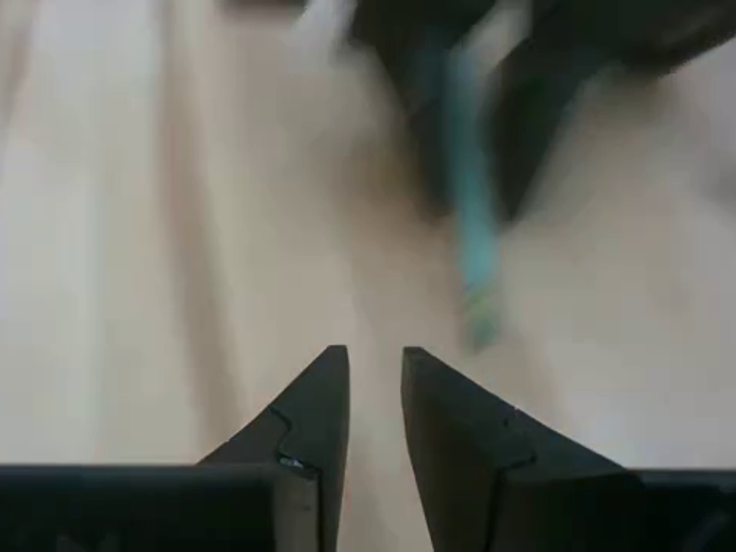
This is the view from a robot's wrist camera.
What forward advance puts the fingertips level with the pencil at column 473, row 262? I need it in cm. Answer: 6.5 centimeters
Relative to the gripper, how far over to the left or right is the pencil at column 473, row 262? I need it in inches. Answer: Right: 1.5 inches
